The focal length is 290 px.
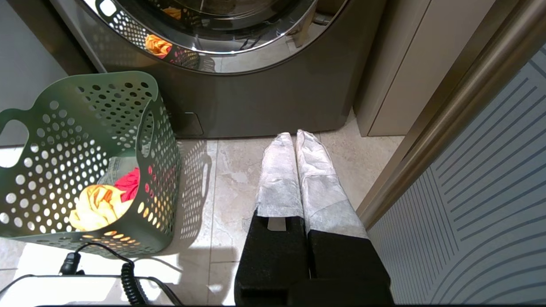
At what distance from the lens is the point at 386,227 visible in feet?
1.962

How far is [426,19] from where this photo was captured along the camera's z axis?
57.4cm

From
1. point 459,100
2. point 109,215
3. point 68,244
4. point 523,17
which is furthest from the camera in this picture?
point 109,215

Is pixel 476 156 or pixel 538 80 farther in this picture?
pixel 476 156

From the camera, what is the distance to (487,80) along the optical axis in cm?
27.0

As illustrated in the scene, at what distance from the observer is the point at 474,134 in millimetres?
326

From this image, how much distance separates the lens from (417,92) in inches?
29.64

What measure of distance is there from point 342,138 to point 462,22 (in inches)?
17.56

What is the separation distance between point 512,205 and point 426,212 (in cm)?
16.1

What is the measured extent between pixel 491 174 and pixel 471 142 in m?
0.042

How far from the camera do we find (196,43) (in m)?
0.607

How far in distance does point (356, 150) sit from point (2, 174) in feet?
2.853

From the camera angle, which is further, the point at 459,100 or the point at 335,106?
the point at 335,106

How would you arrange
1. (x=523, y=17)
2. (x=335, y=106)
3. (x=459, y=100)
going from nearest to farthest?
(x=523, y=17)
(x=459, y=100)
(x=335, y=106)

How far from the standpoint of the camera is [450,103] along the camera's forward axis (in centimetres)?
30.2

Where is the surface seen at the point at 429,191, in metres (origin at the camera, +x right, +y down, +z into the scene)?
(0.238, 0.057, 0.433)

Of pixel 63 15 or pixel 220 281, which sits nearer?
pixel 63 15

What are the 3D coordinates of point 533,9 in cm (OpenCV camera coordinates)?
(19.1, -10.5, 20.8)

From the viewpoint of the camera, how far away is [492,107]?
295 mm

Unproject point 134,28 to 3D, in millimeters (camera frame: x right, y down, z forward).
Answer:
(-278, -252, 572)

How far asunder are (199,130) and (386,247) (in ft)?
1.993

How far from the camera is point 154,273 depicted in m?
0.731

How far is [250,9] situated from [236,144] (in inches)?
16.69
